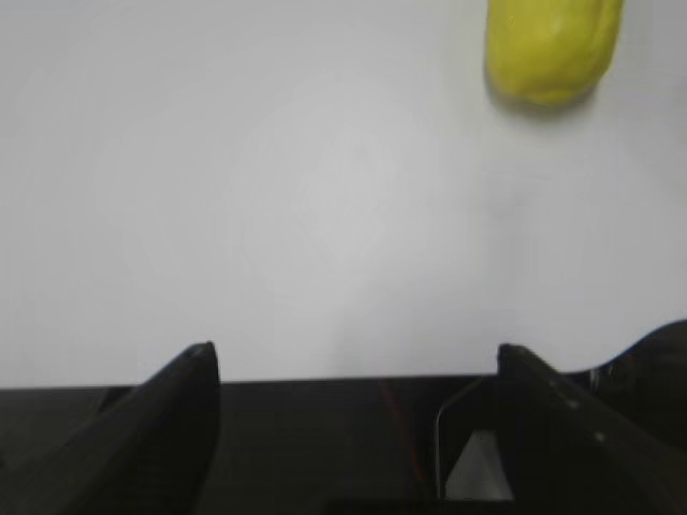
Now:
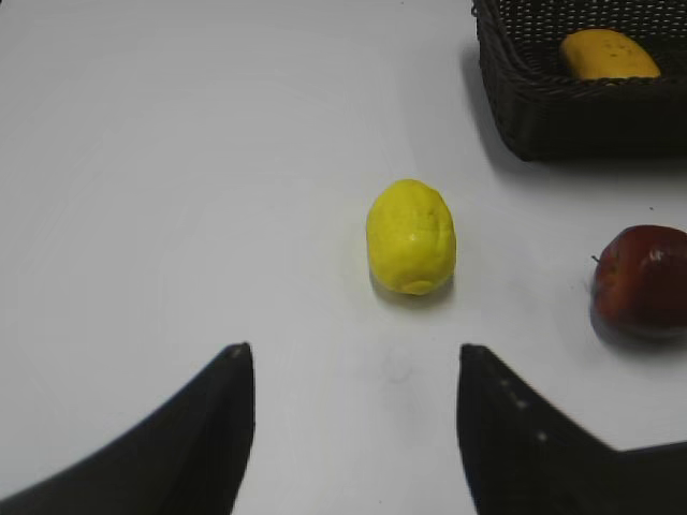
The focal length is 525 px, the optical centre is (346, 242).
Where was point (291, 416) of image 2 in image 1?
[353, 293]
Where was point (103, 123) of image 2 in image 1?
out of view
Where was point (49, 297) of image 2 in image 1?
[86, 142]
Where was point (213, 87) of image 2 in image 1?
out of view
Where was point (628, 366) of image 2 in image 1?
out of view
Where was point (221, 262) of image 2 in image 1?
[271, 102]
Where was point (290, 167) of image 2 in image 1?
out of view
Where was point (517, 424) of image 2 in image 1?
on the gripper
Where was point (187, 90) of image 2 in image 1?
out of view
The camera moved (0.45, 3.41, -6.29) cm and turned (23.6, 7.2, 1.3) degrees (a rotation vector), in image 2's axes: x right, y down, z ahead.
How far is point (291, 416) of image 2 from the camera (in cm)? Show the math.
Match in image 1: (353, 293)
Lens distortion: small
Without the rotation = (353, 293) rotated by (-23.6, -7.2, -1.3) degrees = (286, 537)
Disparity in y = 537 - 416 = 121 px
Pixels from centre = 537 - 242 = 295 px
Depth = (focal length × move down - pixels from centre × move ahead) / disparity = (525 × 3.41 - 295 × (-6.29)) / 121 = (1790.25 - (-1855.55)) / 121 = 3645.8 / 121 = 30.1 cm
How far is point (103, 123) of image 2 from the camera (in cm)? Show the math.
Match in image 1: out of view, so can't triangulate
Depth ≈ 45.4 cm
